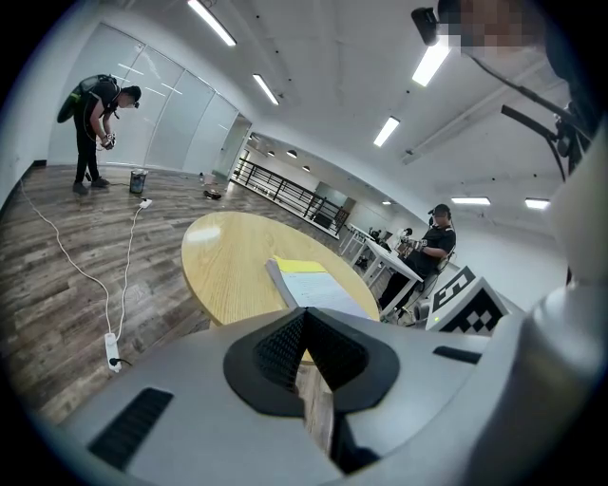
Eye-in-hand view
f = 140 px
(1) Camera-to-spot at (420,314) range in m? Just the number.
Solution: 0.13
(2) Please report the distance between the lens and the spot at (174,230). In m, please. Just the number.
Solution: 1.21
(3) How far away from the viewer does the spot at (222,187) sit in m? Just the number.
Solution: 3.64
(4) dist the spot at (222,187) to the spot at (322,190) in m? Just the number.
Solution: 3.61
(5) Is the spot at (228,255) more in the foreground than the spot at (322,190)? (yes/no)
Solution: yes
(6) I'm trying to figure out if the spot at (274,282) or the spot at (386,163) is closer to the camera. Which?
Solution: spot at (274,282)
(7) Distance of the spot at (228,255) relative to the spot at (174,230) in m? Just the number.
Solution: 1.54
